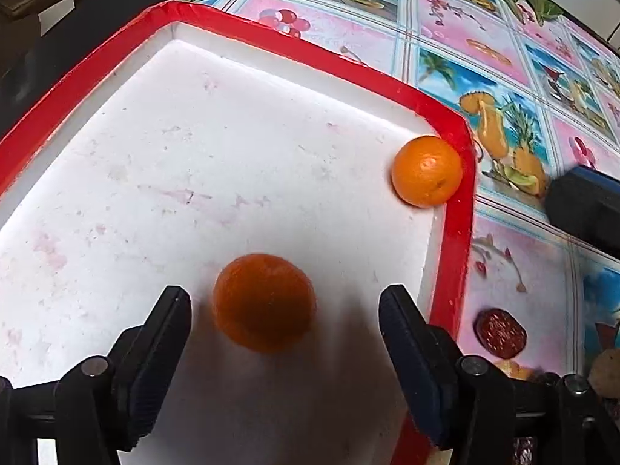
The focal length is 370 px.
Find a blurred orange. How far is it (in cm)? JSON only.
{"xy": [264, 303], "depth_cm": 11.7}
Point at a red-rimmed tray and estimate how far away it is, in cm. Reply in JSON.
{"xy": [455, 235], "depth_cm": 16.3}
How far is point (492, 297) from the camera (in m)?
0.173
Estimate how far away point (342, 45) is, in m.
0.260
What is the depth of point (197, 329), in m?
0.137
